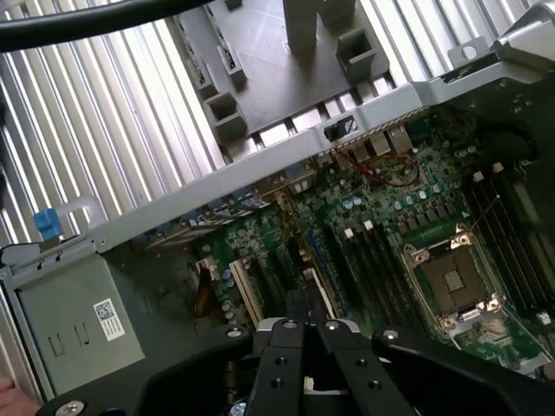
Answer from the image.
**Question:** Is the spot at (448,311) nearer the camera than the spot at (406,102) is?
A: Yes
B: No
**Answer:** B: No

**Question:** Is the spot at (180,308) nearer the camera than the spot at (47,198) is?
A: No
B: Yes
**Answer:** B: Yes

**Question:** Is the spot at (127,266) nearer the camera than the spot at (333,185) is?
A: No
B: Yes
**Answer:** B: Yes

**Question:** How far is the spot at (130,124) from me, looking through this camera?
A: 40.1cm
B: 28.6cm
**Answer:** A: 40.1cm

